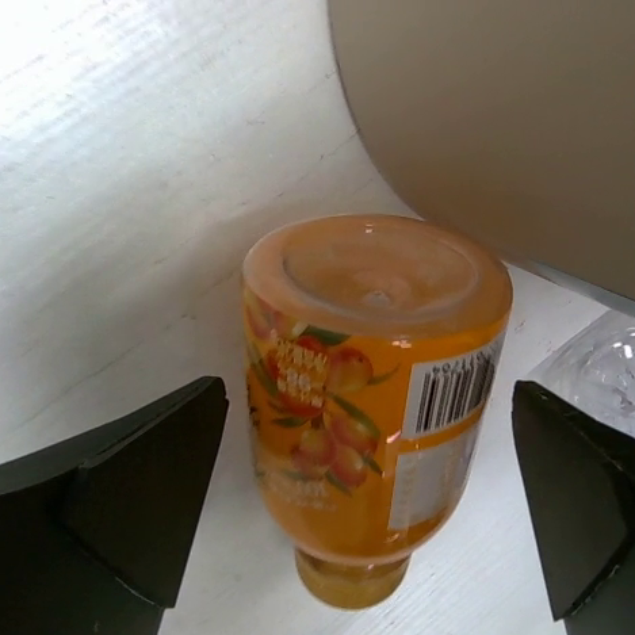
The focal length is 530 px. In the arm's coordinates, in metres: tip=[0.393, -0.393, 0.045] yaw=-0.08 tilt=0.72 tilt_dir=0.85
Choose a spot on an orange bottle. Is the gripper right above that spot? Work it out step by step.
Orange bottle: at (367, 393)
Going straight down, the gripper lands at: (366, 389)
Offset right in the image ≈ -0.018 m
Offset up in the image ≈ 0.019 m
Image right, in the arm's axes = (cos(yaw), sin(yaw)) = (cos(-0.08), sin(-0.08)) = (0.997, -0.080)
Image up, in the arm's axes = (-sin(yaw), cos(yaw)) = (0.080, 0.997)
Move = offset right · image right + offset up · image up = -0.018 · (0.997, -0.080) + 0.019 · (0.080, 0.997) = (-0.016, 0.020) m
Target = tip + move = (0.393, -0.393) + (-0.016, 0.020) = (0.377, -0.373) m
Distance to move = √((-0.016)² + 0.020²) = 0.026 m
Lined up (within 0.02 m)? 0.026 ≥ 0.02, so no
